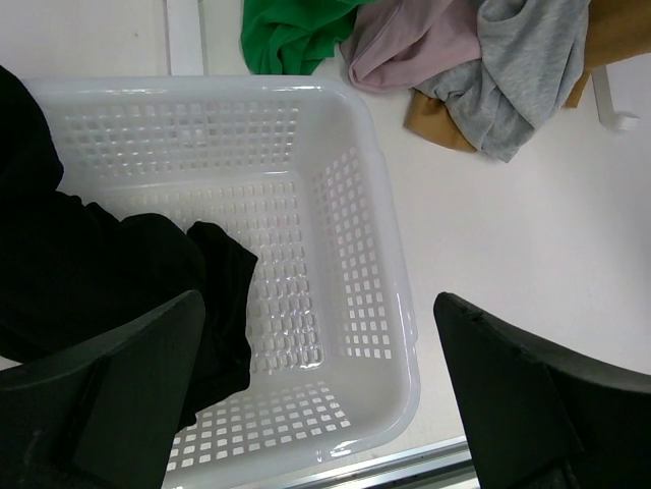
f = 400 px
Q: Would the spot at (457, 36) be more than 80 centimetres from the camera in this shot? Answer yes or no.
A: No.
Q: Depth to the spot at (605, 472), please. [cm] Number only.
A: 6.4
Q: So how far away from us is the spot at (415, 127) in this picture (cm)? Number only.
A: 41.9
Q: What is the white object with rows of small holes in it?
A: It is a plastic laundry-style basket.
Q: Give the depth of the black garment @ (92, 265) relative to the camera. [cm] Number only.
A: 25.2
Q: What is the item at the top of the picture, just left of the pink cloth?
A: It is a piece of green fabric, probably a garment.
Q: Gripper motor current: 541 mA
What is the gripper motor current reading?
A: 541 mA
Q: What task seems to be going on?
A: Moving clothes into or out of a basket.
